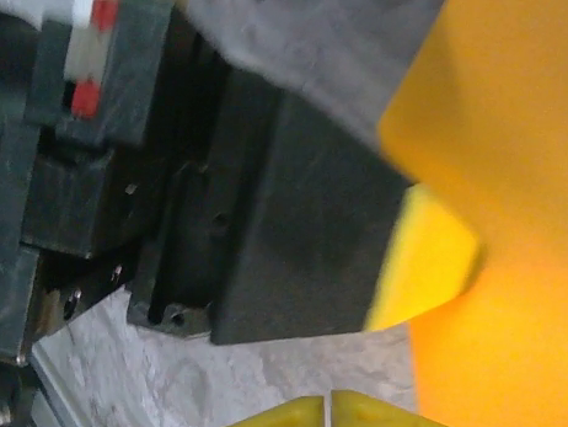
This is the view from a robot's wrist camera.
Between pixel [499, 359] and pixel [16, 101], which is nearer the lens?
=> Pixel [16, 101]
Measured from the camera, is pixel [403, 84] farther than pixel [520, 127]? (yes/no)
=> Yes
Can you tell me whether pixel [417, 379] or pixel [39, 58] is closer to the camera?
=> Pixel [39, 58]
I need the actual distance from pixel [417, 379] to pixel [39, 58], not the on-screen one.
=> About 4.9 inches
How far do you reckon pixel [499, 359] is from pixel [403, 84]?
=> About 3.4 inches
Pixel [408, 16] — depth?
=> About 5.9 inches
Compute the norm of the vector from pixel [408, 16] to pixel [520, 127].
=> About 2.1 inches
